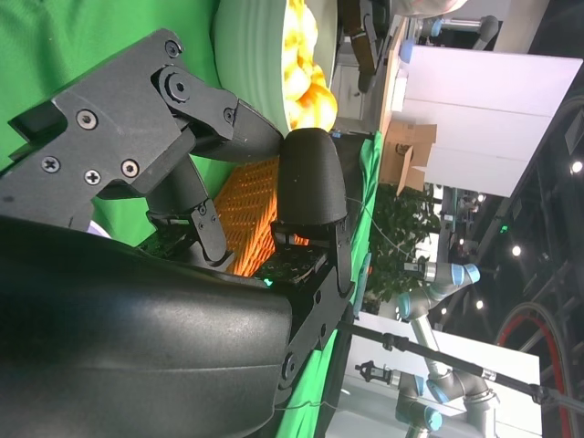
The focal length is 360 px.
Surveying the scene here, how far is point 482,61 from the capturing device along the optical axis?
87.79 inches

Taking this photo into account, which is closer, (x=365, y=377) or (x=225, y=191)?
(x=225, y=191)

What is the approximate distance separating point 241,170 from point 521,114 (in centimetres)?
260.9

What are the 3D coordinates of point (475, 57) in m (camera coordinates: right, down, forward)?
(1.132, -1.014, 2.223)

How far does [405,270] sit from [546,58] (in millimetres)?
1765

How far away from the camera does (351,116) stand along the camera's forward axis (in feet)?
7.666

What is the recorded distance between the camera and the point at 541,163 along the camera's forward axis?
454.7 centimetres

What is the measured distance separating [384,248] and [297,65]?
13.726ft

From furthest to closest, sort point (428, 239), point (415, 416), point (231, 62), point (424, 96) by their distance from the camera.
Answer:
1. point (428, 239)
2. point (424, 96)
3. point (415, 416)
4. point (231, 62)

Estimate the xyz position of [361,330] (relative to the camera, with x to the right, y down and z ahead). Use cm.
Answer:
(17.2, 30.0, 94.0)

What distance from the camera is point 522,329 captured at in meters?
4.514

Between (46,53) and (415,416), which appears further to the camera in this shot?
(415,416)

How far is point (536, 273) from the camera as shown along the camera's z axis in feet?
14.523

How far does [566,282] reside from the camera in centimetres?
391.7

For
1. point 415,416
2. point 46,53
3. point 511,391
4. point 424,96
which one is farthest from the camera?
point 424,96

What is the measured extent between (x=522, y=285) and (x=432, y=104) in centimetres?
341.8

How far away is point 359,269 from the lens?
5.388ft

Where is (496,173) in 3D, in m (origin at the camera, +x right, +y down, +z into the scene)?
(1.556, -0.344, 2.742)

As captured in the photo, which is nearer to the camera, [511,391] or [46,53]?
[46,53]

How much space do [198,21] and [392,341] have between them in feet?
2.794

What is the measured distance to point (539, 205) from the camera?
14.861ft

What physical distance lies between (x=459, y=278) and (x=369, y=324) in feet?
2.974

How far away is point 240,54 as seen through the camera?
1.078 feet
